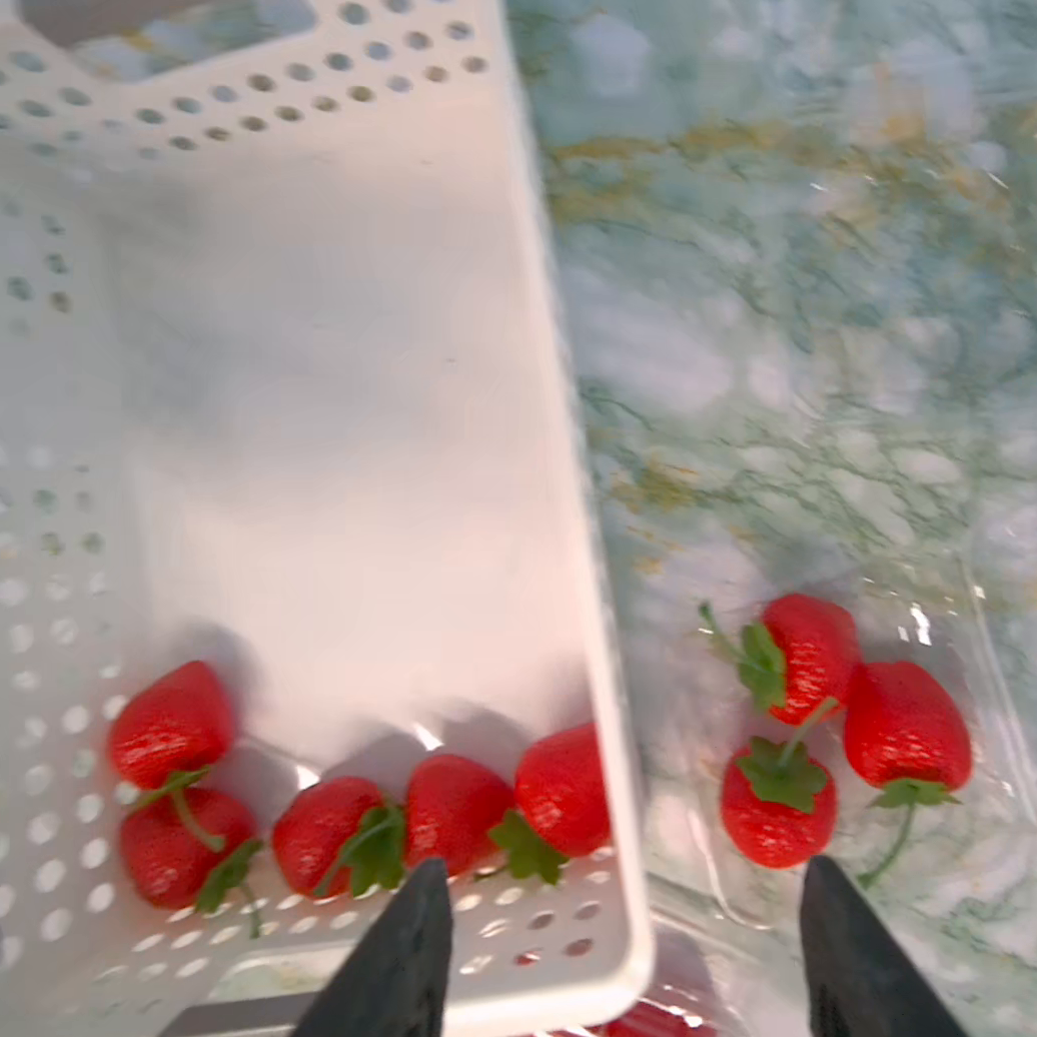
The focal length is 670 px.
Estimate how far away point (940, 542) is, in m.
0.245
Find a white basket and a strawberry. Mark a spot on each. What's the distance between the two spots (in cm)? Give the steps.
White basket: pixel (232, 436), depth: about 27.3 cm
Strawberry: pixel (172, 733), depth: about 25.3 cm
Difference across the image: about 10.7 cm
Depth difference = 27.3 - 25.3 = 2.0 cm
Distance = sqrt(difference across the image^2 + depth difference^2) = sqrt(10.7^2 + 2.0^2) = 10.9 cm
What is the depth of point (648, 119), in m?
0.262
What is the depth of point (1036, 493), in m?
0.243
